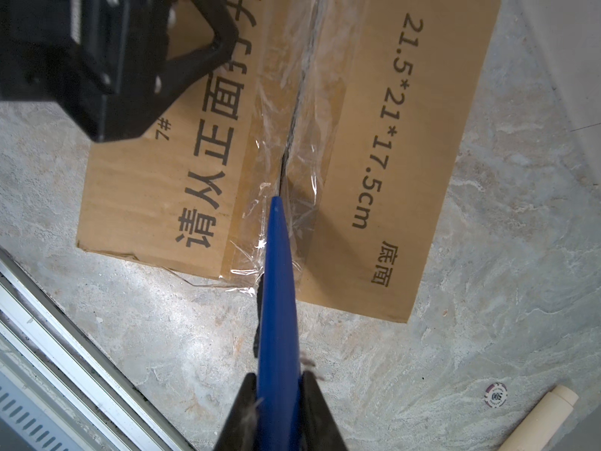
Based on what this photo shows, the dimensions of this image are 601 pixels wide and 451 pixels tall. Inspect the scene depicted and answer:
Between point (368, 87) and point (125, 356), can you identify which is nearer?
point (368, 87)

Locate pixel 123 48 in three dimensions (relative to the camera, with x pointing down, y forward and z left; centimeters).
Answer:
(-4.9, 7.4, 5.3)

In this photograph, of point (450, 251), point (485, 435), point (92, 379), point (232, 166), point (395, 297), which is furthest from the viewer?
point (485, 435)

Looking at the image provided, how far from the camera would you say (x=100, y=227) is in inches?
5.26

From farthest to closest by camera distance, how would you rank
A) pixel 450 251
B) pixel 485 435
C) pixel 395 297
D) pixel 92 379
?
pixel 485 435
pixel 450 251
pixel 92 379
pixel 395 297

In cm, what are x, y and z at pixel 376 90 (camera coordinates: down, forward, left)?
(-7.3, 15.9, -4.3)

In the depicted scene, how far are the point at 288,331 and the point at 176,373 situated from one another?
32.2 centimetres

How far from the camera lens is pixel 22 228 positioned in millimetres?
264

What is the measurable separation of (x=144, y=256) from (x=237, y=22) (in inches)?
5.18

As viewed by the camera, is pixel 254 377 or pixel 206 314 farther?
pixel 206 314

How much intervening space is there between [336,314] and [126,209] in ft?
0.997

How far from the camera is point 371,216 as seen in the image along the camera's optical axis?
162 mm

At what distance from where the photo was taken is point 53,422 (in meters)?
0.276

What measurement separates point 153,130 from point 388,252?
15.3 cm

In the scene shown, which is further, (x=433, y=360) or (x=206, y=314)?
(x=433, y=360)

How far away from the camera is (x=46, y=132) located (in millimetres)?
267

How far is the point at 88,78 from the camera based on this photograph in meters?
0.078

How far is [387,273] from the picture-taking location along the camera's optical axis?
16.6 centimetres

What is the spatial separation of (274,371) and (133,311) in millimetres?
312

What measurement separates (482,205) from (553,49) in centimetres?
23.0

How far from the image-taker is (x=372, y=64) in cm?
15.8

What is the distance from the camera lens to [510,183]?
0.421m

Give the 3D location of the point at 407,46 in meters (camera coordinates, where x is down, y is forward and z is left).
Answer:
(-0.096, 0.161, -0.060)
